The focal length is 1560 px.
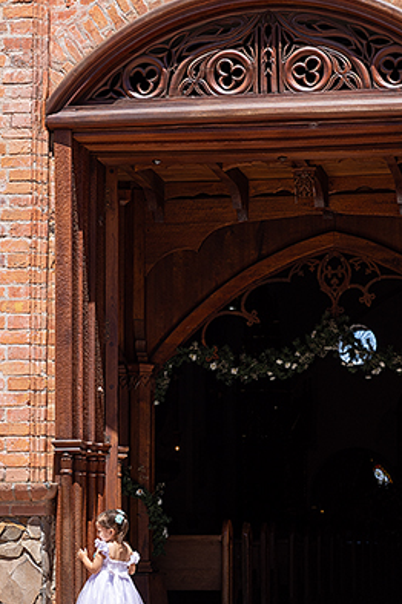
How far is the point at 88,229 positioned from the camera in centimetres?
1127

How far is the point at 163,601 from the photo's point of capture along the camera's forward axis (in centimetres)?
1379

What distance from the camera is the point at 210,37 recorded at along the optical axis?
11052 millimetres

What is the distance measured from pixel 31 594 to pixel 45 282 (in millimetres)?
2141

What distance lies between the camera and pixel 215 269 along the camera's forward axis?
14.3m

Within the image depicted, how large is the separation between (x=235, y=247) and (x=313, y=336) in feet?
4.10

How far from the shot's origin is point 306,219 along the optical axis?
14.2 m

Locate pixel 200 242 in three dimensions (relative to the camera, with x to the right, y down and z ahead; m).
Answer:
(-0.01, -0.53, 13.98)

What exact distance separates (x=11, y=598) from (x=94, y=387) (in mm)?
1658

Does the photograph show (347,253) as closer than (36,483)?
No

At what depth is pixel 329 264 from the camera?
47.9 feet

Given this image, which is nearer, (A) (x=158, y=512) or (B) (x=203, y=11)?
(B) (x=203, y=11)

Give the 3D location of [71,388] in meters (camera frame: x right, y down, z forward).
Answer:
(-0.90, 0.60, 10.85)

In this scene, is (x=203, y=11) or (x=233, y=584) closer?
(x=203, y=11)

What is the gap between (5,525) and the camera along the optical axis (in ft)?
35.0

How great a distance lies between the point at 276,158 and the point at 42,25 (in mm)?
1981

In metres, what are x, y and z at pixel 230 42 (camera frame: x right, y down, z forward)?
(0.21, -1.82, 11.01)

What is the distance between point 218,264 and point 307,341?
129cm

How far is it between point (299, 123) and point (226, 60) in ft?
2.34

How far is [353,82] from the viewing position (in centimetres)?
1080

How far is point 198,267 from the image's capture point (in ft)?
46.9
